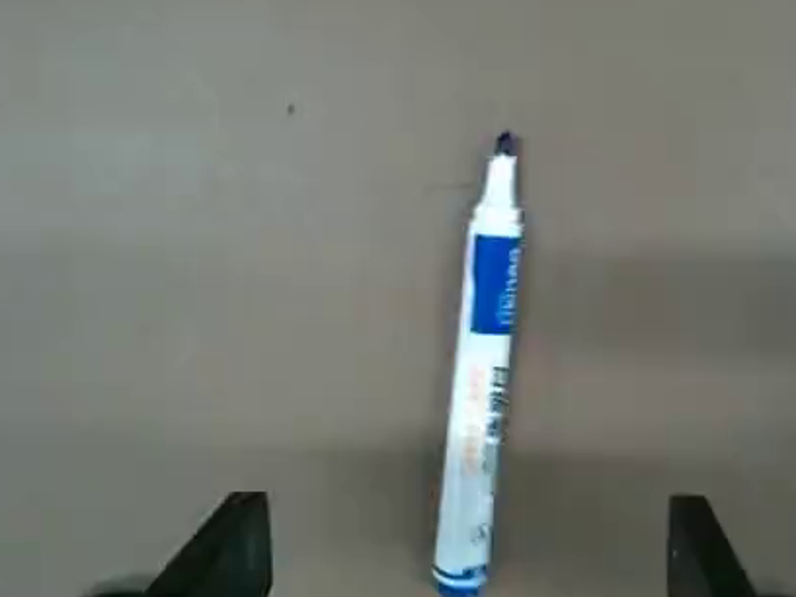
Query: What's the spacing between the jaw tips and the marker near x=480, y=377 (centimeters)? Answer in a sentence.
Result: The straight-line distance between the gripper tips and the marker near x=480, y=377 is 7 cm.
